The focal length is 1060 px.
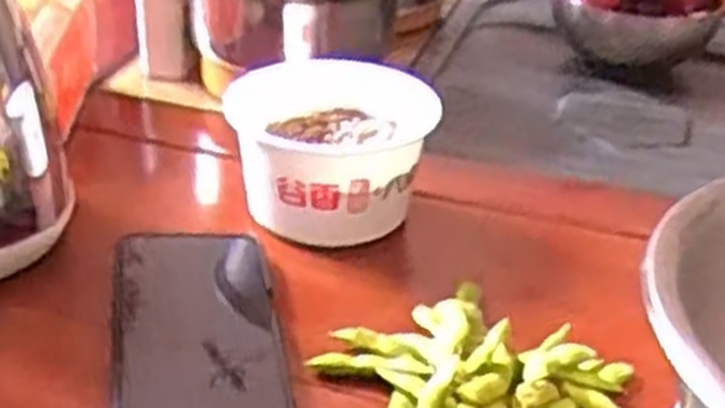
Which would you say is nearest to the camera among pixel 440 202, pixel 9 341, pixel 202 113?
pixel 9 341

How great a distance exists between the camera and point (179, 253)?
588 millimetres

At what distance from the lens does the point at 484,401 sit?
440 mm

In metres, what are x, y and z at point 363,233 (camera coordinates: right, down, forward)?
(0.000, 0.017, 0.591)

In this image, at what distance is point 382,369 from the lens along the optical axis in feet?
1.60

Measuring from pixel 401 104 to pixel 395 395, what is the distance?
0.676ft

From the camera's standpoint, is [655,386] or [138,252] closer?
[655,386]

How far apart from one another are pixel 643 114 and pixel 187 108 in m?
0.33

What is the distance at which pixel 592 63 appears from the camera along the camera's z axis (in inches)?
33.80

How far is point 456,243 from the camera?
0.60 meters

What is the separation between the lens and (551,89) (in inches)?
32.59

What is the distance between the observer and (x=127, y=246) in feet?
1.87

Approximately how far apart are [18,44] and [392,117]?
21.1 cm

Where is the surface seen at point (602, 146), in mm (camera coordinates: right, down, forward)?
(164, -38, 726)

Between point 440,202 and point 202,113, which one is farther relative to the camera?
point 202,113

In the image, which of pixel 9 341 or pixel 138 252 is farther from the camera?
pixel 138 252

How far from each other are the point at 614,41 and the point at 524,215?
261mm

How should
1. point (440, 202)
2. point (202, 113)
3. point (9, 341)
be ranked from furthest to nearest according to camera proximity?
1. point (202, 113)
2. point (440, 202)
3. point (9, 341)

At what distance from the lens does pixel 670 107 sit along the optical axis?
0.79 meters

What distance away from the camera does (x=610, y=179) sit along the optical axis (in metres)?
0.68

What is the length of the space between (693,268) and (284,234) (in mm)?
229

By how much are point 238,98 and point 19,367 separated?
0.22 m

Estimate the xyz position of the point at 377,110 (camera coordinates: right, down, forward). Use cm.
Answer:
(0.9, -5.4, 62.8)
